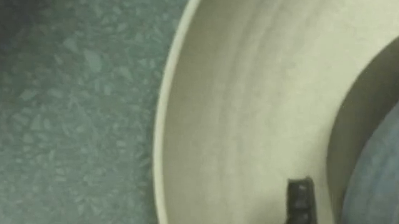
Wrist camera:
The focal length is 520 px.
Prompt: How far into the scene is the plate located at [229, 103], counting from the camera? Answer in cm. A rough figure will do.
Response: About 18 cm from the camera.

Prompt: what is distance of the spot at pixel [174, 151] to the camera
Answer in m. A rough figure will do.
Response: That's 0.17 m.

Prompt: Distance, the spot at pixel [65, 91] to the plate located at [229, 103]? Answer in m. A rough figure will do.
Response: About 0.06 m.

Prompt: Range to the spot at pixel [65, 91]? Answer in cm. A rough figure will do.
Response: Around 20 cm.

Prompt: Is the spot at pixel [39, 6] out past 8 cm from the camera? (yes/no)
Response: Yes.

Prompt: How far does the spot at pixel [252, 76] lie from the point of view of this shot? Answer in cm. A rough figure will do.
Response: The depth is 18 cm.

